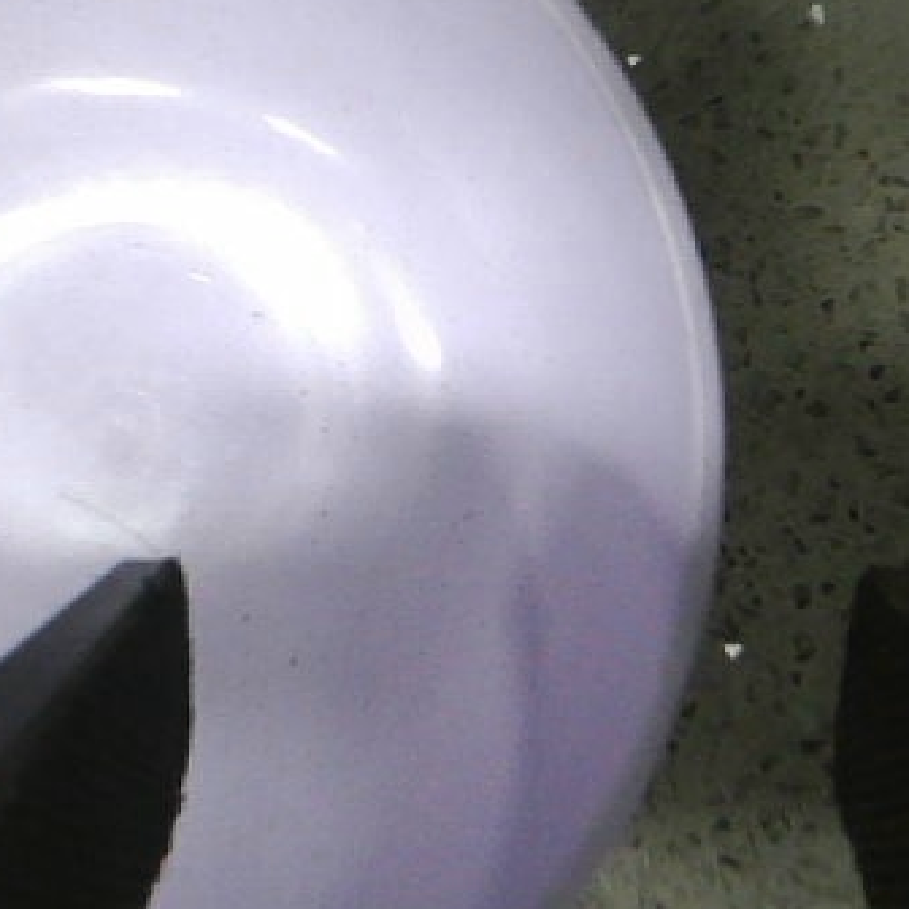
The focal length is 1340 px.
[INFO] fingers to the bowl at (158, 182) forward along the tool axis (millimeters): 66
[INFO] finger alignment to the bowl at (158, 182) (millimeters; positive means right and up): [-46, +27]
